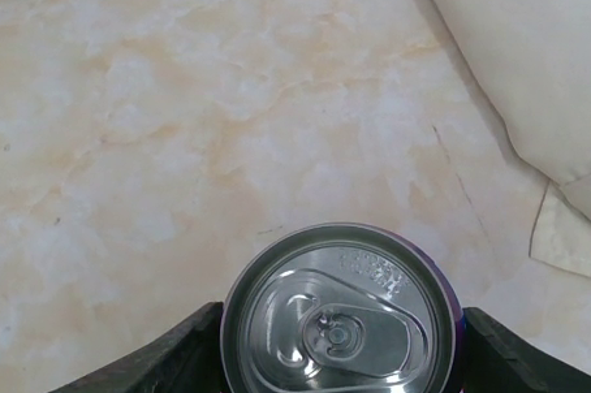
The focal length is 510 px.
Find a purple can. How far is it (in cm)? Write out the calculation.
Pixel: (344, 322)
Endpoints: (221, 350), (460, 350)
Size in pixels = 460 - 221 = 239 px
Actual size ≈ 5.5 cm
Depth = focal length · actual size / size in pixels = 510 · 5.5 / 239 = 11.7 cm
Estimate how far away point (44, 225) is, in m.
0.245
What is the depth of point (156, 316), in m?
0.232
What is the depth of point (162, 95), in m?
0.265
